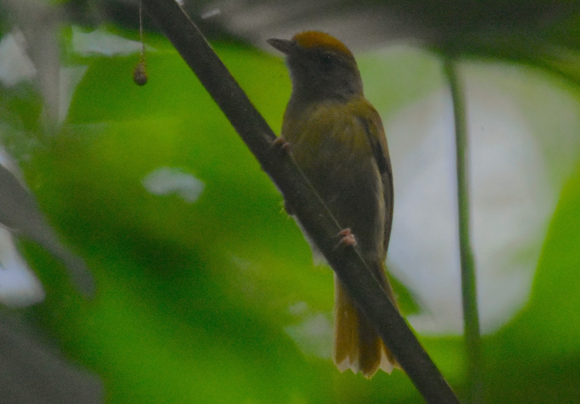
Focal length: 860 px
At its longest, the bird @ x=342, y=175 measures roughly 5.2 inches.
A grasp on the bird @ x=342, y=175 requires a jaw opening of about 1.6 inches.
